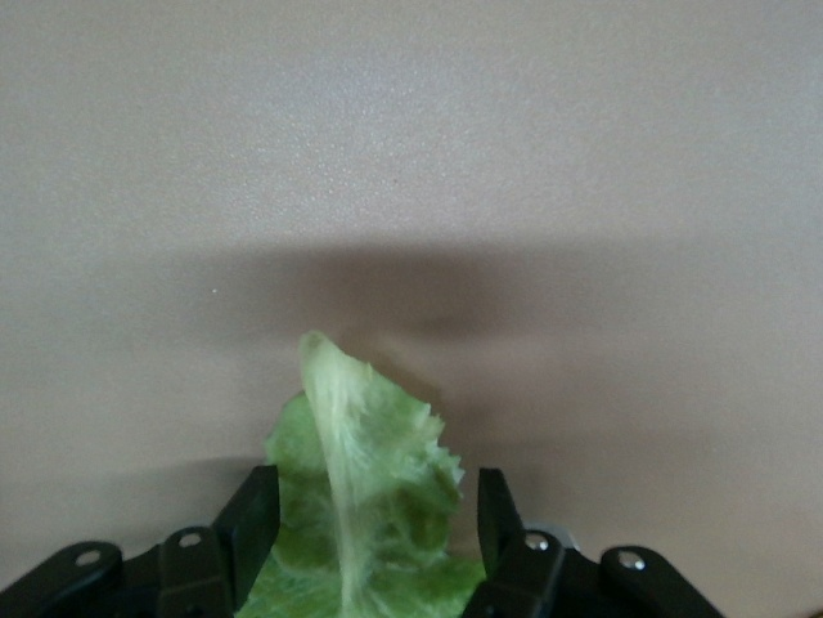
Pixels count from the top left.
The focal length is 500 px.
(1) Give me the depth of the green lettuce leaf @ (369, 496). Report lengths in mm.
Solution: 148
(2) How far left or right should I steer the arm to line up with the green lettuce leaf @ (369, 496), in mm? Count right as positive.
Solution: -3
